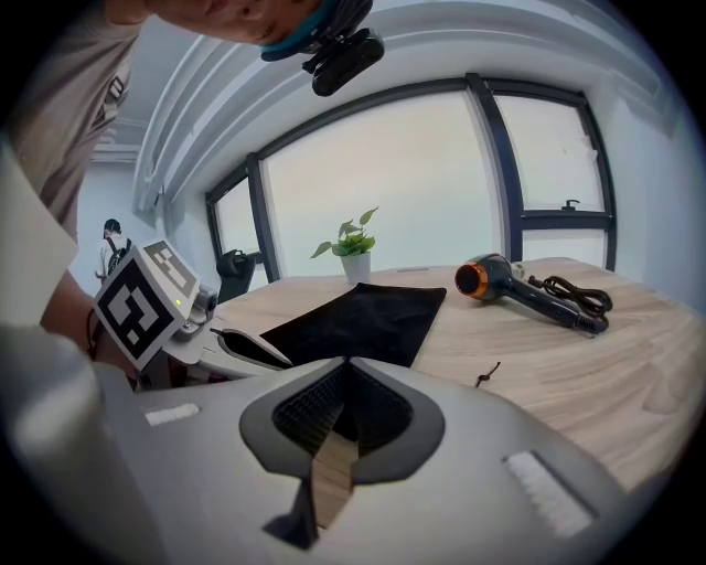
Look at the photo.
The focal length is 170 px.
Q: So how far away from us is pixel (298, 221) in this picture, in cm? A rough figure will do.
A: Its depth is about 121 cm.
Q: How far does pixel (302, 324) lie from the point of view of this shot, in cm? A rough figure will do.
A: That's 32 cm.
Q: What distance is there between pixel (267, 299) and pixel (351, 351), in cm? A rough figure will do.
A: About 44 cm, straight-line.
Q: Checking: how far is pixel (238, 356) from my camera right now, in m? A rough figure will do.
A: The camera is 0.13 m from pixel (238, 356).
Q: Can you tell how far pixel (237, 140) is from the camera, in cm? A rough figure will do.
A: Roughly 86 cm.
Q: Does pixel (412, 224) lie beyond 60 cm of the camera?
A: yes
